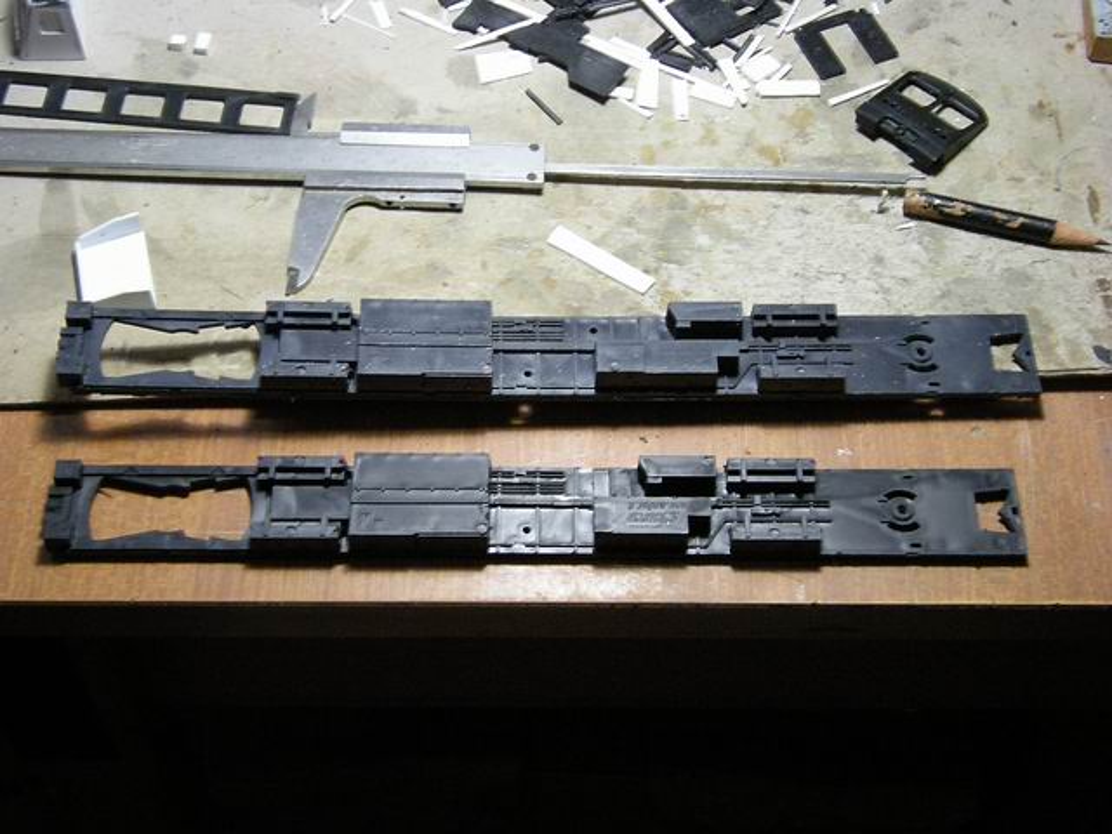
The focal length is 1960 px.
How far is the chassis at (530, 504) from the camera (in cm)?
54.4
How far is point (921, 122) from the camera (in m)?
0.607
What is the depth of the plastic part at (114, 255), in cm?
57.5
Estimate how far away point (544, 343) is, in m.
0.554
